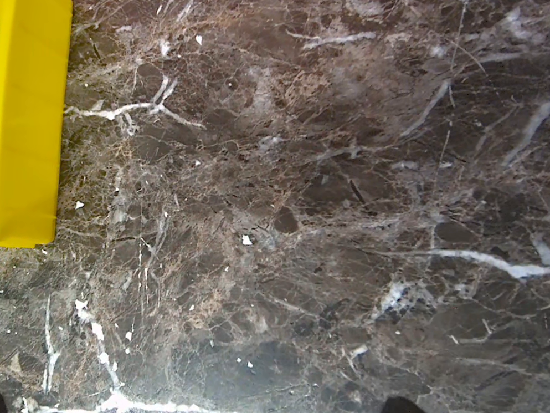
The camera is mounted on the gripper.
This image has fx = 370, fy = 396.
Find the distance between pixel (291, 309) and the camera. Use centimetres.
25.7 centimetres
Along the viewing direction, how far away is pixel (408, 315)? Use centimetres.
24.8 centimetres
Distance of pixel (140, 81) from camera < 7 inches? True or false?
false
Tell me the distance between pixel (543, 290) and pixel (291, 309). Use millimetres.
135 millimetres
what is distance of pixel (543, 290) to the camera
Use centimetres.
24.3 centimetres
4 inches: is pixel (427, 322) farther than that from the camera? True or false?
true
